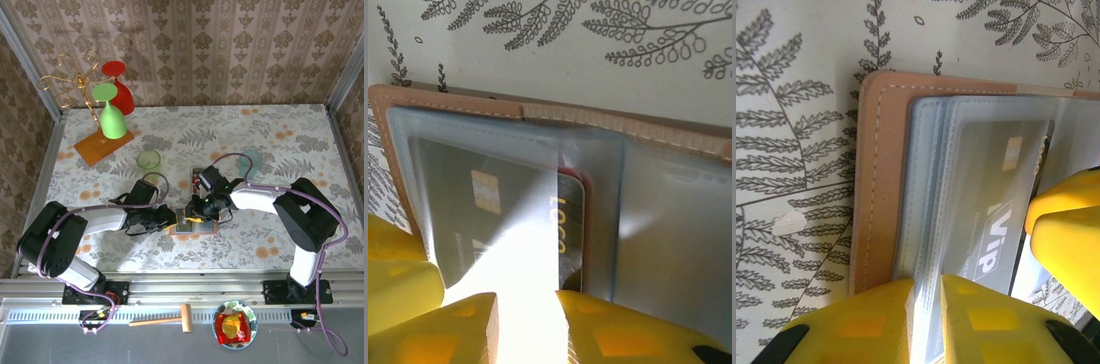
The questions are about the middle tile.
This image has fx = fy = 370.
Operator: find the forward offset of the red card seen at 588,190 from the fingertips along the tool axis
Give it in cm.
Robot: 0.6 centimetres
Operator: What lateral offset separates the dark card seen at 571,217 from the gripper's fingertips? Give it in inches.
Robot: Right by 0.4 inches
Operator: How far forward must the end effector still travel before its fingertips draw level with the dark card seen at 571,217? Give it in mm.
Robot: 7 millimetres
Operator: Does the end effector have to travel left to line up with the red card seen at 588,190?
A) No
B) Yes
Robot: A
